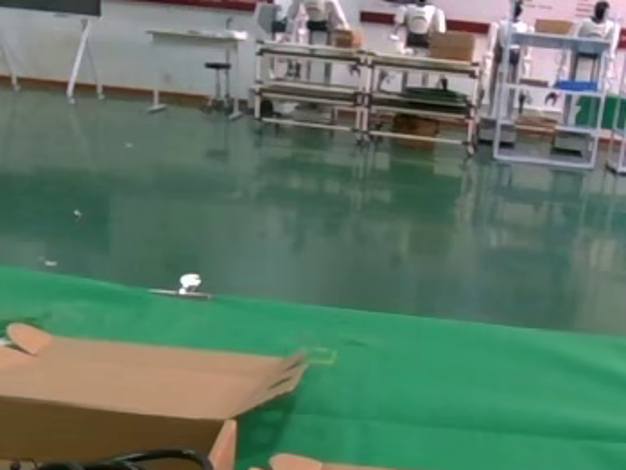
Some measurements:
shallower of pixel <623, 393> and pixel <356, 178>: pixel <623, 393>
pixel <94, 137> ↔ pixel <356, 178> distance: 2.1 metres
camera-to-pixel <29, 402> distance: 0.5 metres
